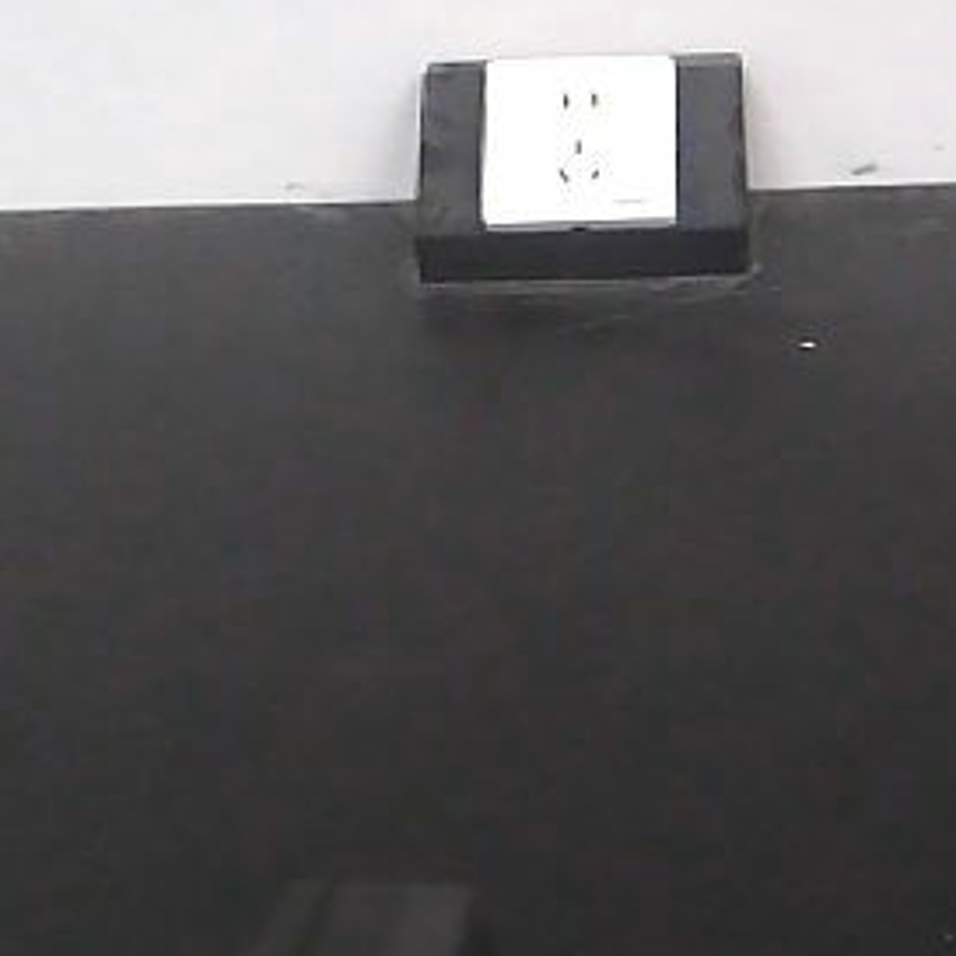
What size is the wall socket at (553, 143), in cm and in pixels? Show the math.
Physical size ≈ 8.5 cm
Edge pixels: (485, 143), (677, 143)
Size in pixels = 677 - 485 = 192 px
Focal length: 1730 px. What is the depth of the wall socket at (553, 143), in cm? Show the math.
Depth = focal length · physical size / size in pixels = 1730 · 8.5 / 192 = 76.6 cm
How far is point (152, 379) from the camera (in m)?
0.702
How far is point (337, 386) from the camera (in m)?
0.692
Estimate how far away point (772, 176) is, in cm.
82.4
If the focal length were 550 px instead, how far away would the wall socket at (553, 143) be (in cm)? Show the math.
Depth = focal length · physical size / size in pixels = 550 · 8.5 / 192 = 24.3 cm
